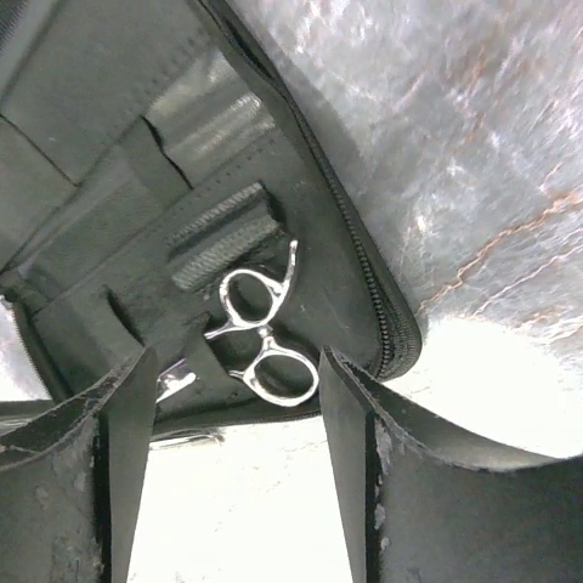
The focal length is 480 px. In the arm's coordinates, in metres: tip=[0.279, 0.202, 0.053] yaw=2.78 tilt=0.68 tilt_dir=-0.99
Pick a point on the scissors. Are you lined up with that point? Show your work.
Scissors: at (179, 377)
Going straight down, the gripper lands at: (289, 313)
Offset right in the picture ≈ -0.052 m
Offset up in the picture ≈ -0.049 m
Picture right, in the arm's axes = (cos(yaw), sin(yaw)) = (cos(2.78), sin(2.78)) = (-0.935, 0.354)
Picture up, in the arm's axes = (-sin(yaw), cos(yaw)) = (-0.354, -0.935)
Move = offset right * picture right + offset up * picture up = -0.052 * (-0.935, 0.354) + (-0.049) * (-0.354, -0.935) = (0.066, 0.027) m
Goal = tip + move = (0.279, 0.202) + (0.066, 0.027) = (0.345, 0.229) m
Distance to move = sqrt(0.066^2 + 0.027^2) = 0.071 m
Lined up (within 0.02 m)? 0.071 >= 0.02, so no
